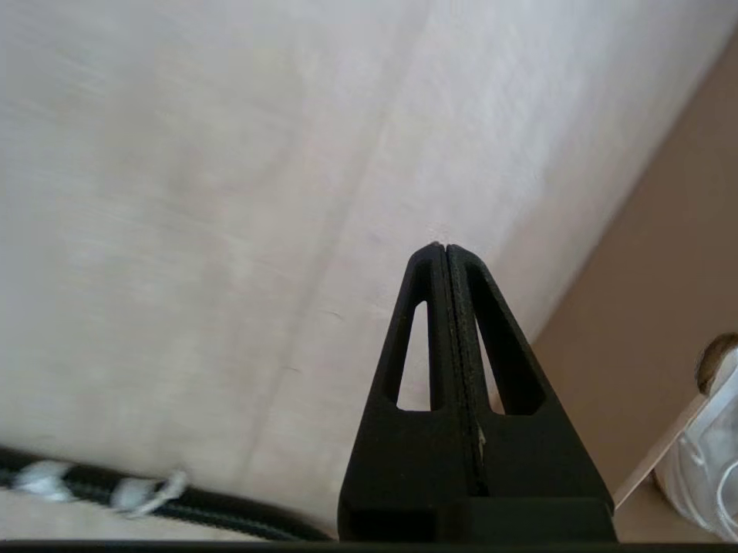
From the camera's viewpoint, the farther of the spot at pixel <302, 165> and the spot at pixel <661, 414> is the spot at pixel <302, 165>.
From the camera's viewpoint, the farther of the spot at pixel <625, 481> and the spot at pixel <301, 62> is the spot at pixel <301, 62>.
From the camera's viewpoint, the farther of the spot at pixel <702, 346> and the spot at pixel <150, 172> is the spot at pixel <150, 172>.
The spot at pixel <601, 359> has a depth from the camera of 25.9 centimeters.
